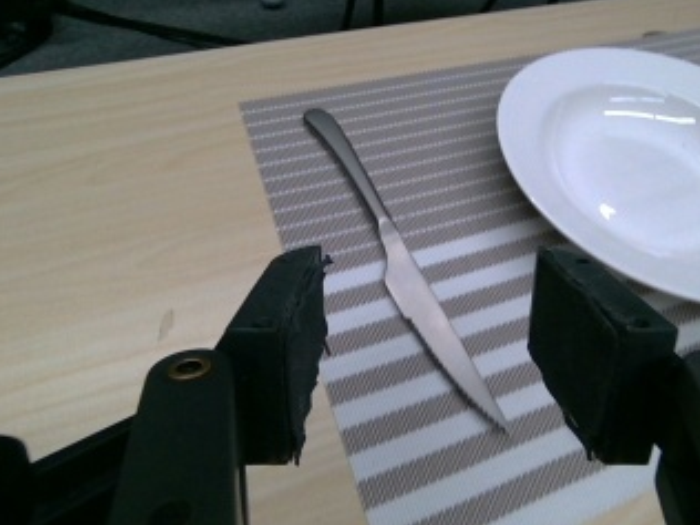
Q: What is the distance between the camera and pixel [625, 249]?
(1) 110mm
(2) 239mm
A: (2)
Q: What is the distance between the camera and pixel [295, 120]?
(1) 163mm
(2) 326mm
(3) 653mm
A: (2)
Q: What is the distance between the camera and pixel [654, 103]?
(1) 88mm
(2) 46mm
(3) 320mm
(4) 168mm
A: (3)
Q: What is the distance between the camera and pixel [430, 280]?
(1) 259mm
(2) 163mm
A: (1)
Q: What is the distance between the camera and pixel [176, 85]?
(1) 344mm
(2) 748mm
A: (1)
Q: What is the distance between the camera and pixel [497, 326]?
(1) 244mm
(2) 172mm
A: (1)
